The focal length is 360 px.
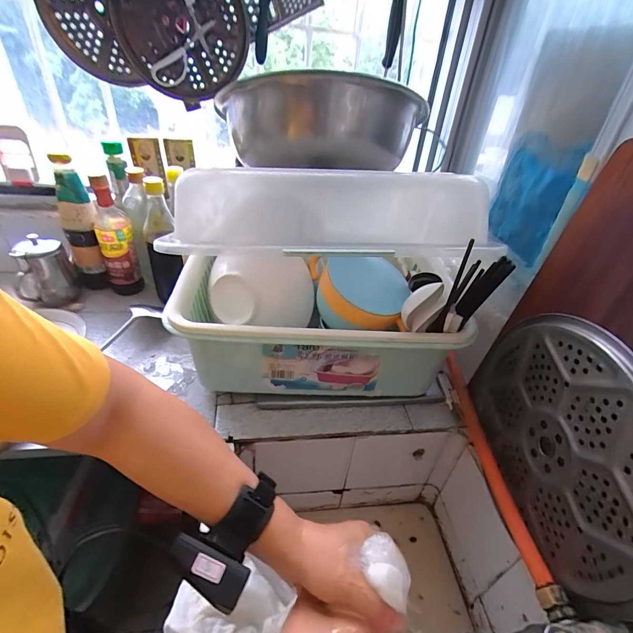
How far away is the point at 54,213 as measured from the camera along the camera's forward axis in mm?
709

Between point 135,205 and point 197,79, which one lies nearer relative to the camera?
point 197,79

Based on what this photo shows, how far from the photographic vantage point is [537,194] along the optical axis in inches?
19.53

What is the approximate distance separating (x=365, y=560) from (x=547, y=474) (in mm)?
224

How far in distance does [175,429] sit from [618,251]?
425 mm

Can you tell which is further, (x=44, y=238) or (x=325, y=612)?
(x=44, y=238)

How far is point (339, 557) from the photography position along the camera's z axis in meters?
0.310

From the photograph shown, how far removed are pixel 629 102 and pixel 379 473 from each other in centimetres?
57.8

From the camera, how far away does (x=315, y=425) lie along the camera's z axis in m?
0.540

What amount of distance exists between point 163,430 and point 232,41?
0.633m

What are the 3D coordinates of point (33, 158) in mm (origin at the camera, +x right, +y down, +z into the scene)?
(-554, -308, 701)

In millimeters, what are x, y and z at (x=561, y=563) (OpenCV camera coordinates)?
(250, 252, 365)

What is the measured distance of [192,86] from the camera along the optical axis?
62.9cm

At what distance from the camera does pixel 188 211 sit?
1.363 feet

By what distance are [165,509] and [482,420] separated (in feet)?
2.616

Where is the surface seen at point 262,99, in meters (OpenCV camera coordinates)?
(-0.076, -0.303, 0.499)

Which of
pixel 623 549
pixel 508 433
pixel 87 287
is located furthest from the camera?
pixel 87 287

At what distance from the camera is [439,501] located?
664 mm

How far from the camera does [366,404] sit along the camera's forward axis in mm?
574

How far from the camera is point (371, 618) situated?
0.298 meters

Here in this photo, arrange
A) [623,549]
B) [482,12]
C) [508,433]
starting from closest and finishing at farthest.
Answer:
[623,549]
[508,433]
[482,12]

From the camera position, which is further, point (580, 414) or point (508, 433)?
point (508, 433)

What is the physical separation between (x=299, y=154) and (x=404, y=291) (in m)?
0.251
